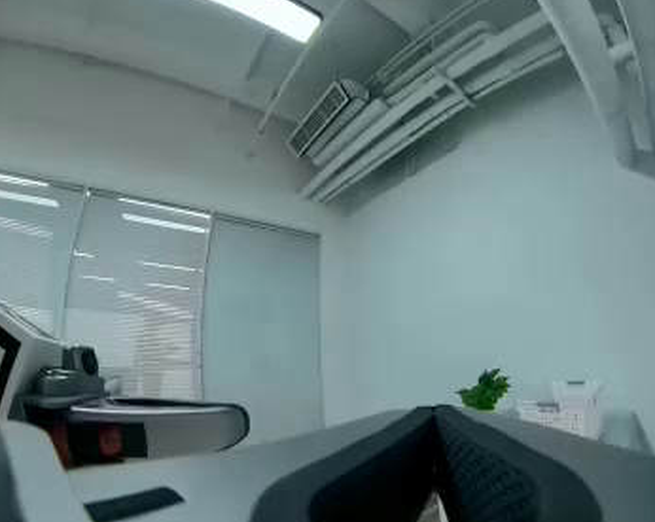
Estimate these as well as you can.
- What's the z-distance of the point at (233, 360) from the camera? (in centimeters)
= 249.7
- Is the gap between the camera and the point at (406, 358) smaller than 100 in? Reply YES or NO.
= YES
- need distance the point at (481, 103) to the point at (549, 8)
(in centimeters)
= 161.8
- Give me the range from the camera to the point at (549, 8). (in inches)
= 16.7
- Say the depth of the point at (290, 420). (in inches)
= 100.0
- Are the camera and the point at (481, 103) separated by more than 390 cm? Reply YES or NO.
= NO
